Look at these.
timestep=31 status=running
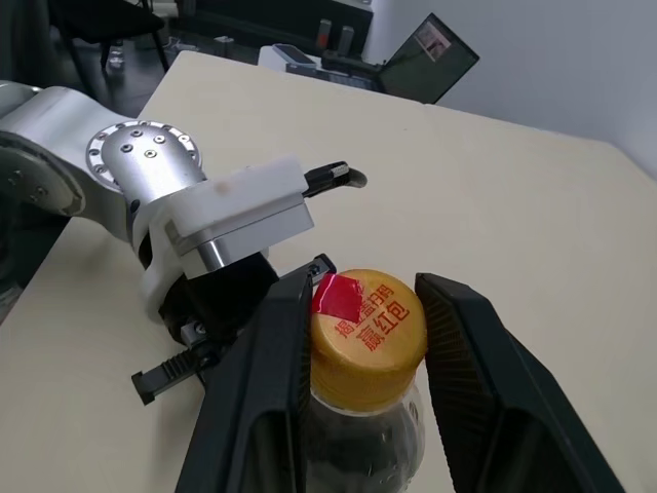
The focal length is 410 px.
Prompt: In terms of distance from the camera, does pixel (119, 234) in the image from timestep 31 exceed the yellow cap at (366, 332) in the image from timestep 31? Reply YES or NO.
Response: YES

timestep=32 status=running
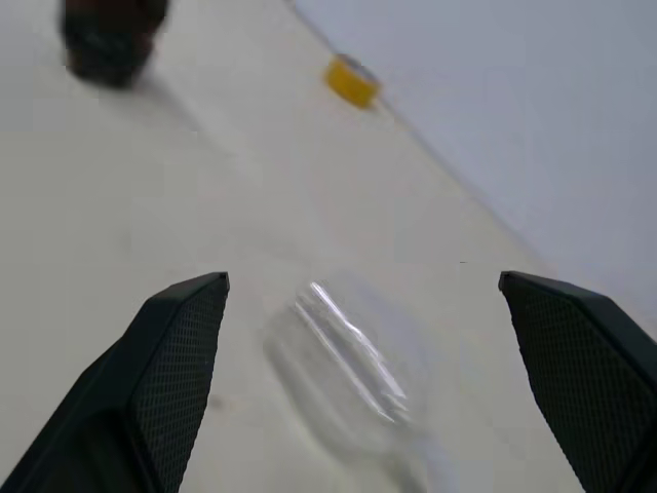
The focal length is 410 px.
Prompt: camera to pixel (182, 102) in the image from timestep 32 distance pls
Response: Somewhere near 34.8 cm.

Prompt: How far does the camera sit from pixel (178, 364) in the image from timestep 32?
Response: Pixel (178, 364) in the image from timestep 32 sits about 7.1 cm away.

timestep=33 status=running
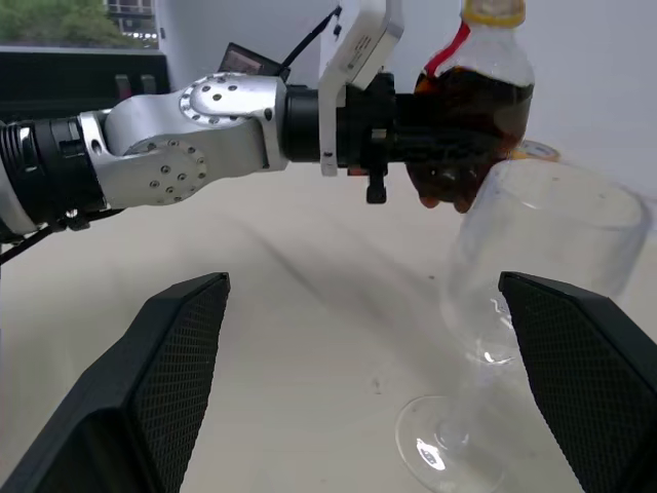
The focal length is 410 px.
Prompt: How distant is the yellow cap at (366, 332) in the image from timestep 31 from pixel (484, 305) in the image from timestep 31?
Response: approx 2.3 cm

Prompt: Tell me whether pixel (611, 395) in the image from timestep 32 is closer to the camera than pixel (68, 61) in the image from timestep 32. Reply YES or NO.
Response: YES

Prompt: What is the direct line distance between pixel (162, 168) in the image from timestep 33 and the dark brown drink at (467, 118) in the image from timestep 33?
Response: 18.2 cm

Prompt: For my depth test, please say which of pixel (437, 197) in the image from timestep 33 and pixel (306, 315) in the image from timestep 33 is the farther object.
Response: That would be pixel (306, 315) in the image from timestep 33.

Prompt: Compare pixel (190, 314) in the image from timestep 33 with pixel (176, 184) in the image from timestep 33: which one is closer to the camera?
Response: Pixel (190, 314) in the image from timestep 33, by the look of it.

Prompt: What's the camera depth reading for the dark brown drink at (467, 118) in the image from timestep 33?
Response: Estimated at 23.2 cm.

